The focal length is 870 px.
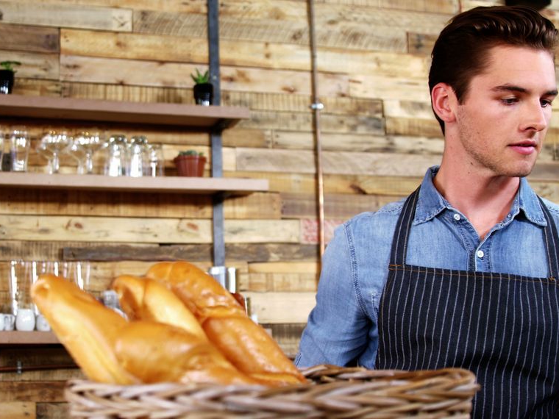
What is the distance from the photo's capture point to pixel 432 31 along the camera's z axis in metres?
3.87

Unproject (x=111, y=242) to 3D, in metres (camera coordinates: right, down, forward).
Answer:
(-0.64, 0.12, 3.30)

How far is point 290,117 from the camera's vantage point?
3.59 m

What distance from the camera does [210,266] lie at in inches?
135

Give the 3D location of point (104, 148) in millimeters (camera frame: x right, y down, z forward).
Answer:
(-647, -227, 3198)

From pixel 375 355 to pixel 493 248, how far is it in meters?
0.28

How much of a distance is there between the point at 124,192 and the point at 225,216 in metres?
0.41

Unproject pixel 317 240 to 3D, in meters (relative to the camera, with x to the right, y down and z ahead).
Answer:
(0.15, 0.12, 3.57)

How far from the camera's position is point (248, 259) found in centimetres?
346

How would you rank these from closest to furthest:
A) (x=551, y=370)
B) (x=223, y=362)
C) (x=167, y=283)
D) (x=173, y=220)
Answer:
(x=223, y=362) < (x=167, y=283) < (x=551, y=370) < (x=173, y=220)

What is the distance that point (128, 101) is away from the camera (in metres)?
3.34

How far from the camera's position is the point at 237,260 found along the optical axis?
3453mm

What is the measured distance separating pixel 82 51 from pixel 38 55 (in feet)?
0.55

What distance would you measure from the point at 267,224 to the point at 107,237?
644 millimetres

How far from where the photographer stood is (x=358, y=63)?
3.73 m

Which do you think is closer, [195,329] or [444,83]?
[195,329]

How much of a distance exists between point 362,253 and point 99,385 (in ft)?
2.90

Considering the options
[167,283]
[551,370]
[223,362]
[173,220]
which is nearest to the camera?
[223,362]

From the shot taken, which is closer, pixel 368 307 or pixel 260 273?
pixel 368 307

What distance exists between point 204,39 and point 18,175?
99 centimetres

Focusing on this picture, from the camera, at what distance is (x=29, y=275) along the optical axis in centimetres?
302

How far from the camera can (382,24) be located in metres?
3.80
